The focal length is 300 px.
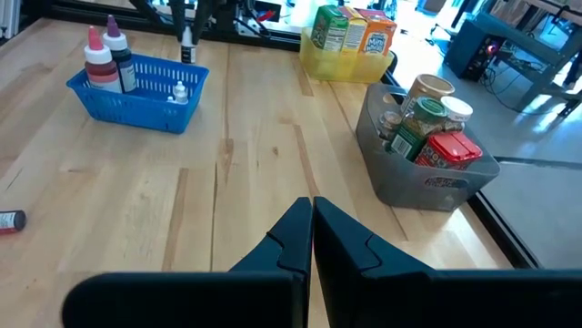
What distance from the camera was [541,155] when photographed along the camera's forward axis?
2.325 metres

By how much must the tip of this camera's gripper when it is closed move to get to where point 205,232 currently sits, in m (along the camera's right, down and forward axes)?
(-0.101, 0.057, 0.206)

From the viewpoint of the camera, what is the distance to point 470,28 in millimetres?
3090

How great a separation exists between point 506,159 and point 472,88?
1.205 m

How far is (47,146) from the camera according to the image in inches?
14.12

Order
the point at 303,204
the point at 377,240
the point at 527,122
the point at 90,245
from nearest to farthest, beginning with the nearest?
the point at 377,240
the point at 303,204
the point at 90,245
the point at 527,122

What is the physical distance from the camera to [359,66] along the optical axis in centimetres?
62.7

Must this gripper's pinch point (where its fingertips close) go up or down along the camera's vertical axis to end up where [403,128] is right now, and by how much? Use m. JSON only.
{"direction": "up", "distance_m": 0.065}

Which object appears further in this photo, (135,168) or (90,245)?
(135,168)

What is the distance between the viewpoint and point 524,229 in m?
1.662

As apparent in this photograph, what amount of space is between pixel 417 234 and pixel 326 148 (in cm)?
17.8

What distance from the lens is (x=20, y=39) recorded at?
0.521 metres

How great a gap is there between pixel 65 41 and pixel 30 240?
0.443 meters

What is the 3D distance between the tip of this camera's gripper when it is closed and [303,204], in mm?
14

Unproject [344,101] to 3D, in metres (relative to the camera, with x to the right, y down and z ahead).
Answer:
(0.107, -0.119, 0.583)

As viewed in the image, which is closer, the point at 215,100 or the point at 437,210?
the point at 437,210

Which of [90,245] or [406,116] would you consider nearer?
[90,245]

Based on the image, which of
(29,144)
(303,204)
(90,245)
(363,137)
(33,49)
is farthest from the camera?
(33,49)

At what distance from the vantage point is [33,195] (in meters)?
0.307

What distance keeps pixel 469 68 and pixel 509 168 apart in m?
1.513

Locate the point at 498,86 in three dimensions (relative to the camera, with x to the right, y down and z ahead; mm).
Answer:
(2237, -810, 3131)

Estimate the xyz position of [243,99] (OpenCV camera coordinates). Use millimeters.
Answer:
(-81, -108, 517)

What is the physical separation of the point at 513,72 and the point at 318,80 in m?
3.562

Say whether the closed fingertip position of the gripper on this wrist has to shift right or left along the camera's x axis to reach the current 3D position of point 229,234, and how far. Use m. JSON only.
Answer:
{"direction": "left", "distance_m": 0.075}

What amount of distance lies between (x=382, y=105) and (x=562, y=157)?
2.790 m

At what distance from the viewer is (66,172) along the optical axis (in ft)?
1.101

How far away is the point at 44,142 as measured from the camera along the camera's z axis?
1.185ft
